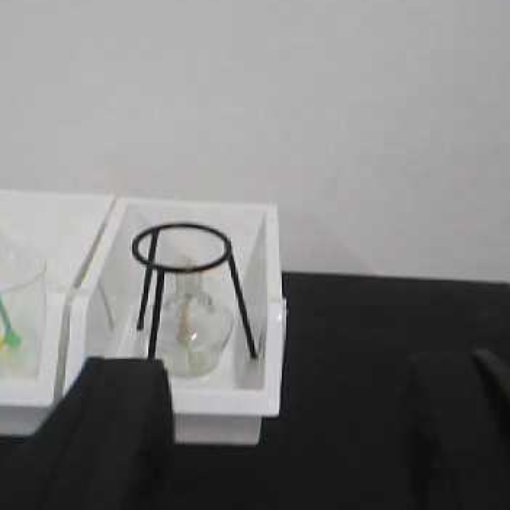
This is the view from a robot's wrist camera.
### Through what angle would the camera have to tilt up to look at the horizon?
31 degrees

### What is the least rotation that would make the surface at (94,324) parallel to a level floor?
85 degrees

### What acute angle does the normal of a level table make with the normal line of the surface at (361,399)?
0 degrees

